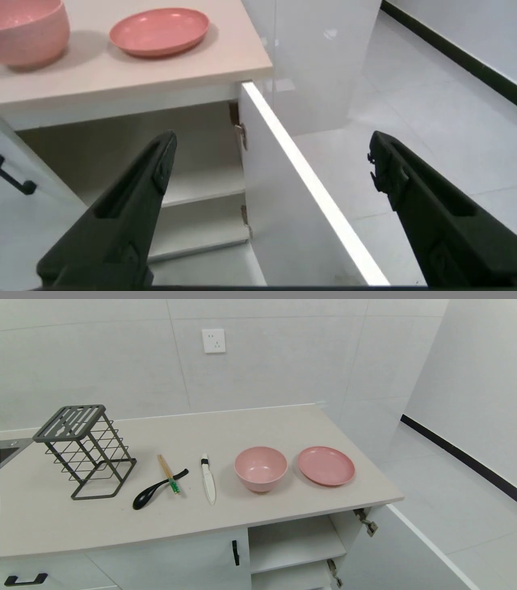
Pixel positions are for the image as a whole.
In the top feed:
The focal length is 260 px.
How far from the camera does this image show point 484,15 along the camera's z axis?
1.43 meters

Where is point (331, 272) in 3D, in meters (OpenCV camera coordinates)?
(0.080, 0.132, 0.272)

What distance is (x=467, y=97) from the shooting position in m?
1.45

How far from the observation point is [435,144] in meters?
1.26

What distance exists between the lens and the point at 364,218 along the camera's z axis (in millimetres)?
1011

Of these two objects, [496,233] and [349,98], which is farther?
[349,98]

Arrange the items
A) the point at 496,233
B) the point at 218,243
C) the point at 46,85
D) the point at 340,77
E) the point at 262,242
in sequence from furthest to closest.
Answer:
1. the point at 340,77
2. the point at 218,243
3. the point at 262,242
4. the point at 46,85
5. the point at 496,233

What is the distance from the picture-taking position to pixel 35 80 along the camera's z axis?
1.218ft

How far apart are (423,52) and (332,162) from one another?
3.781 feet

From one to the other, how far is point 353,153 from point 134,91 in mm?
1094

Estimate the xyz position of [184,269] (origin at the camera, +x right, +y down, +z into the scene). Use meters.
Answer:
(-0.248, 0.433, 0.916)

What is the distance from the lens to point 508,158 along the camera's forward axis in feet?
3.93

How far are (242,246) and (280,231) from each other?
1.880 ft

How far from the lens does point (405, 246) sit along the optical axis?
0.94 m

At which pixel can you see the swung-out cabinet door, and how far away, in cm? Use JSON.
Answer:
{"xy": [299, 201], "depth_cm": 30.3}

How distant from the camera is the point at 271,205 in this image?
1.438ft

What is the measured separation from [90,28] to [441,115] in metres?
1.57

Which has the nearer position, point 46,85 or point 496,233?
point 496,233
